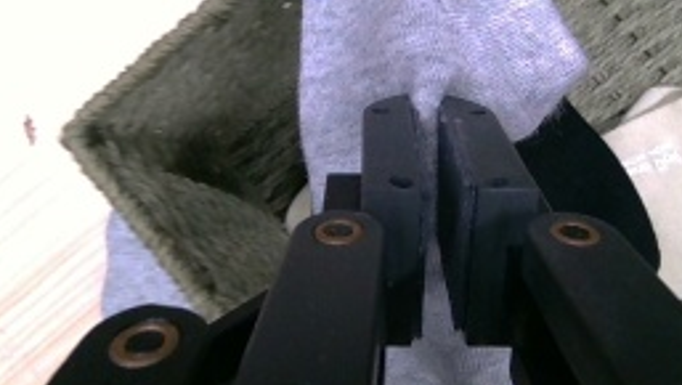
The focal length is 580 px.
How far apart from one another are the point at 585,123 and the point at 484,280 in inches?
7.16

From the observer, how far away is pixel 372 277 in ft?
0.225

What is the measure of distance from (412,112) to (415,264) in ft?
0.126

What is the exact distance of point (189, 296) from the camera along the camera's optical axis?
0.554 feet

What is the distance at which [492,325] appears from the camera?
0.089 m

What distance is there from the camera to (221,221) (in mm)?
216

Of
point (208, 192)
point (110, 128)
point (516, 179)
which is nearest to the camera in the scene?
point (516, 179)

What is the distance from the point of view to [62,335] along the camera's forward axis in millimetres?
310

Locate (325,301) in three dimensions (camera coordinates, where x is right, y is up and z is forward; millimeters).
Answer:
(-2, -12, 65)

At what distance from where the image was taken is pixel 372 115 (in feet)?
0.369

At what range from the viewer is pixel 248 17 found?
0.180 metres

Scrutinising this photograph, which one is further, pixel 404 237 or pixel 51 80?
pixel 51 80

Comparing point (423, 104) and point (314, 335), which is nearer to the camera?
point (314, 335)

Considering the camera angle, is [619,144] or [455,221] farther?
[619,144]

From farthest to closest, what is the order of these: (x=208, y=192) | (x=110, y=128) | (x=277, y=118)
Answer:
(x=277, y=118) → (x=208, y=192) → (x=110, y=128)

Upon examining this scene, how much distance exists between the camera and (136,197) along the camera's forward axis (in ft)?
0.572

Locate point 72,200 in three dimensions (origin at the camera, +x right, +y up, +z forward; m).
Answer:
(-0.136, -0.003, 0.305)

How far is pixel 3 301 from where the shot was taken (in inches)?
12.38

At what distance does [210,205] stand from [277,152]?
0.069 meters

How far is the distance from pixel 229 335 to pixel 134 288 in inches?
9.52

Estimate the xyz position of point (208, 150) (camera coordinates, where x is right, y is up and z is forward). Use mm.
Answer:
(-57, 19, 253)

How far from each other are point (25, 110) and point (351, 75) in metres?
0.241

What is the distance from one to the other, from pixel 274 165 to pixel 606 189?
150mm
